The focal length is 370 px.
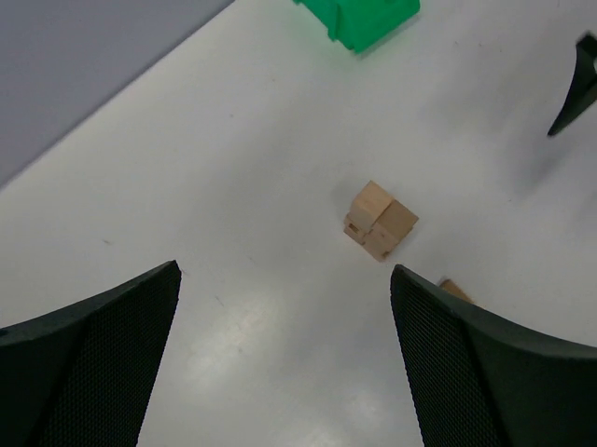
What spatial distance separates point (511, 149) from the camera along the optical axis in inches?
19.42

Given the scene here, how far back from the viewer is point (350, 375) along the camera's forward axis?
42.6 centimetres

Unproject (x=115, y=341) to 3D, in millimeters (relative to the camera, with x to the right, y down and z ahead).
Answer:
(-50, 31, 99)

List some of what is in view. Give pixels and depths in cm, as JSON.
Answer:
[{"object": "tower", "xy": [381, 219], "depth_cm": 35.0}]

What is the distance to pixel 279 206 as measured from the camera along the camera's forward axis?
0.48 metres

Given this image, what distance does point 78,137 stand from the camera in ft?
1.67

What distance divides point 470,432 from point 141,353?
94 millimetres

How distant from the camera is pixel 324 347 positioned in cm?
43.5

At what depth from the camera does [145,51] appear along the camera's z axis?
52.3 cm

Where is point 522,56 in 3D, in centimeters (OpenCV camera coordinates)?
(33.1, -24.9, 52.9)

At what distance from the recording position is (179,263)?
46.3 centimetres

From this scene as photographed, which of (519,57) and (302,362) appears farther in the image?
(519,57)

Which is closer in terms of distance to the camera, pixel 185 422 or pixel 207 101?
pixel 185 422

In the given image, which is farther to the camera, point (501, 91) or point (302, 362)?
point (501, 91)

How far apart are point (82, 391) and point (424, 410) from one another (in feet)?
0.30

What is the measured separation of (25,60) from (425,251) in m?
0.53

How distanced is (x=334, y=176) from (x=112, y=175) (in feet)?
0.99

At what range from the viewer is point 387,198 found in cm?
35.1
